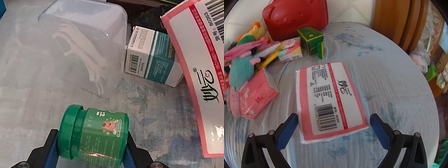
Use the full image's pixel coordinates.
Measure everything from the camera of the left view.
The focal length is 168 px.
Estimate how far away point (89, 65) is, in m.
0.132
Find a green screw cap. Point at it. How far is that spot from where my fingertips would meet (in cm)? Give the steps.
Where the fingertips would meet: at (87, 135), depth ≈ 13.1 cm
Green screw cap: at (94, 136), depth ≈ 9.2 cm
Ahead = object depth − fingertip depth = 9.2 − 13.1 = -3.9 cm
Right of the fingertips ≈ 0.4 cm
Down from the fingertips ≈ -1.0 cm
Total distance = √(ahead² + right² + down²) = √((-3.9)² + 0.4² + (-1.0)²) = 4.0 cm
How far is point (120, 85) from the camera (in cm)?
15.6
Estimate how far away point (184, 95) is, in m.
0.144
